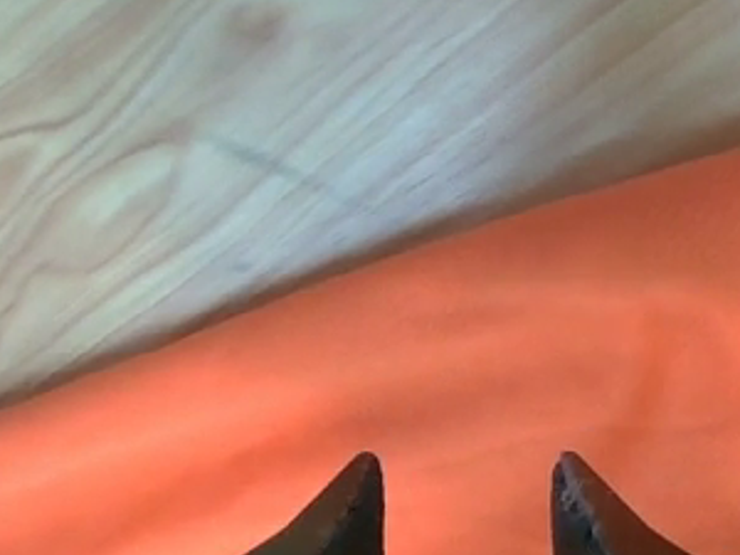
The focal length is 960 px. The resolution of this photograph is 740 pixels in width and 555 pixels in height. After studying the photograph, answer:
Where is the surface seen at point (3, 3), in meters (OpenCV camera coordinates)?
(-0.064, -0.048, 0.179)

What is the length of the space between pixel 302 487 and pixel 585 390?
0.234 ft

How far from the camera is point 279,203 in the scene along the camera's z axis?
0.593 ft

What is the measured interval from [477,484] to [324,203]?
69 mm

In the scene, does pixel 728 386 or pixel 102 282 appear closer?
pixel 728 386

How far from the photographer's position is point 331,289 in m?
0.186

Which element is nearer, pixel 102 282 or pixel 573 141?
pixel 573 141

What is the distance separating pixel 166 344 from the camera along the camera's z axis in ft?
0.683

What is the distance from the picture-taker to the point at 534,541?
0.663 feet

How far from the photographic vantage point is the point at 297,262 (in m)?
0.187

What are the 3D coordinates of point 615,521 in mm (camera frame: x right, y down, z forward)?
(29, 29, 108)

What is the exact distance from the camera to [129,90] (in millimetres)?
179

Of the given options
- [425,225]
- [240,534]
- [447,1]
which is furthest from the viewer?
[240,534]

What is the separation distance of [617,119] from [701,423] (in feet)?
0.201

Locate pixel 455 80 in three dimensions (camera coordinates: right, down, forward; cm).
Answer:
(1.4, -3.2, 15.8)

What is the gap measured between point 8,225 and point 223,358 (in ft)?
0.167

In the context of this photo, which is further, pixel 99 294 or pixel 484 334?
pixel 99 294

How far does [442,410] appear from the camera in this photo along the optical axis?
193mm

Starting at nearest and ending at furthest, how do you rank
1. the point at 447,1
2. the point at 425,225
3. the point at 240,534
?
the point at 447,1 < the point at 425,225 < the point at 240,534

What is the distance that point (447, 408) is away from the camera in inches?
7.58

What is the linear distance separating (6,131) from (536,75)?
104mm

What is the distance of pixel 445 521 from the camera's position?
0.682 feet

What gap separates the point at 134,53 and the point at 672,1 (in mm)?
92
